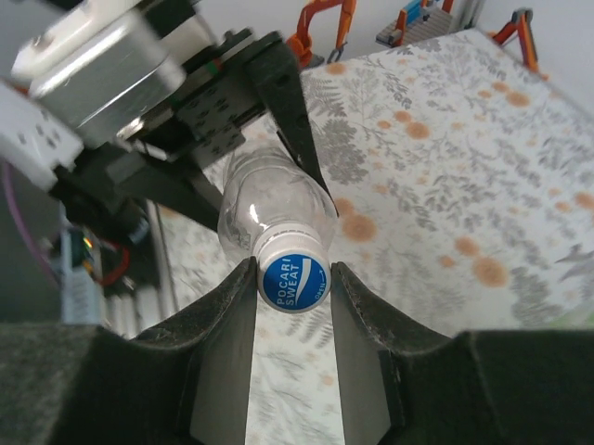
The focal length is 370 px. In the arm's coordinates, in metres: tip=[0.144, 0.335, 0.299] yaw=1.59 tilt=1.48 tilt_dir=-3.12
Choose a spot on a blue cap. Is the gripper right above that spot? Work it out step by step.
Blue cap: pixel (293, 281)
Spot straight below the gripper: (294, 267)
Error right in the image ≈ 0.000 m
Error up in the image ≈ -0.007 m
Image right, in the arm's axes = (cos(yaw), sin(yaw)) = (cos(1.59), sin(1.59)) = (-0.019, 1.000)
Image up, in the arm's axes = (-sin(yaw), cos(yaw)) = (-1.000, -0.019)
Move = error right × image right + error up × image up = 0.000 × (-0.019, 1.000) + (-0.007) × (-1.000, -0.019) = (0.007, 0.000) m
Target = tip + move = (0.144, 0.335) + (0.007, 0.000) = (0.151, 0.335) m
Length of the move = √(0.007² + 0.000²) = 0.007 m
Lined up (within 0.02 m)? 0.007 < 0.02, so yes
